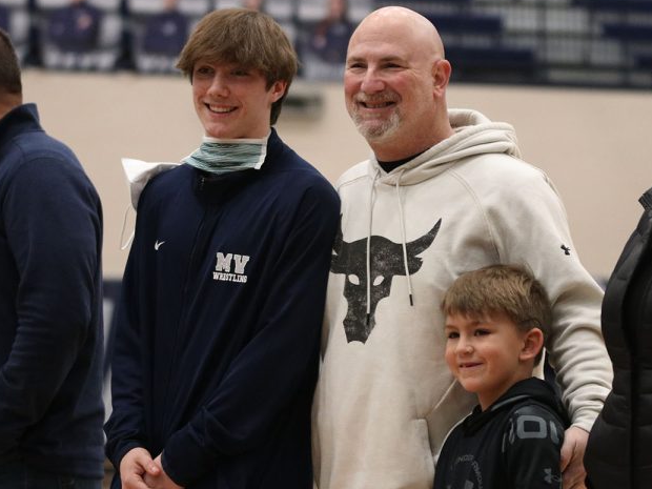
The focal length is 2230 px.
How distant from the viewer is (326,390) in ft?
13.6

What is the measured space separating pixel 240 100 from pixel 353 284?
47 cm

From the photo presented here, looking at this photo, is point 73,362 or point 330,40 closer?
point 73,362

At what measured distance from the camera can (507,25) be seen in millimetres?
18245

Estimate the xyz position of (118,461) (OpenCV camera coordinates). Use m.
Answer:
(-0.40, 0.41, 4.25)

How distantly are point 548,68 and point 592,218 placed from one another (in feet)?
5.18

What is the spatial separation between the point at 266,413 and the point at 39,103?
1121 cm

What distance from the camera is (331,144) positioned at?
15690mm

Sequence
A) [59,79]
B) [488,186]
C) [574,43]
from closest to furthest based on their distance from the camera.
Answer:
[488,186] < [59,79] < [574,43]

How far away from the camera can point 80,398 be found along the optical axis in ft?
15.8

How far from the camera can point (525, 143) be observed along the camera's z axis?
16245 millimetres

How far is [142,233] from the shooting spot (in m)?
4.53

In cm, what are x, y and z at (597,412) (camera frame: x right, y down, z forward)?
(47, 29, 385)

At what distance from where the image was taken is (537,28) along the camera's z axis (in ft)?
59.3

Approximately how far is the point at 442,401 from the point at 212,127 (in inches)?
29.5

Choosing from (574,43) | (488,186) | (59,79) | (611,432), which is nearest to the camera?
(611,432)

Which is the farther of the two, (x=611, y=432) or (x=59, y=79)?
(x=59, y=79)

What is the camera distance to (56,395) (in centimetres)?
472

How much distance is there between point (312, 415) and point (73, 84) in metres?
11.2

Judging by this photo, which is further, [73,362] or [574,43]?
[574,43]

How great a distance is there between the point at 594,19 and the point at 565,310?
578 inches

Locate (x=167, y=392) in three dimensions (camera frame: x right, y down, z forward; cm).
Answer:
(-30, 28, 427)

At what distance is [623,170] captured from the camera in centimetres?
1646
